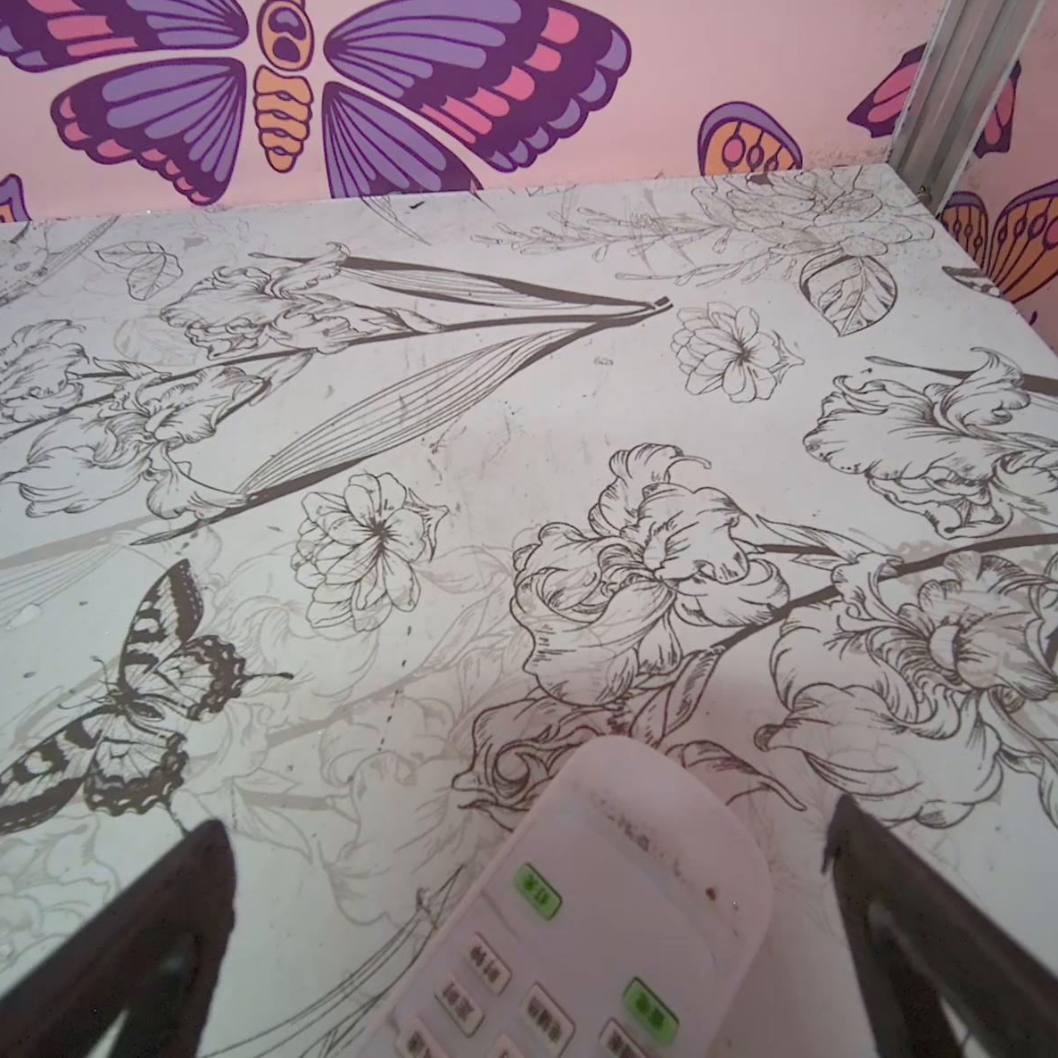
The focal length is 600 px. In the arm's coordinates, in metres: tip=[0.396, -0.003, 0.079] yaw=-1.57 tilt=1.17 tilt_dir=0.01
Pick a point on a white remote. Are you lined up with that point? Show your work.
White remote: at (596, 944)
Spot straight below the gripper: (534, 919)
Gap right in the image: about 0.014 m
Gap up in the image: about -0.005 m
Image right, in the arm's axes = (cos(yaw), sin(yaw)) = (cos(-1.57), sin(-1.57)) = (0.001, -1.000)
Image up, in the arm's axes = (-sin(yaw), cos(yaw)) = (1.000, 0.001)
Move = gap right * image right + gap up * image up = 0.014 * (0.001, -1.000) + (-0.005) * (1.000, 0.001) = (-0.005, -0.014) m
New position = tip + move = (0.396, -0.003) + (-0.005, -0.014) = (0.391, -0.017) m
Distance to move = sqrt((-0.005)^2 + (-0.014)^2) = 0.015 m
Lined up (within 0.02 m)? 0.015 < 0.02, so yes
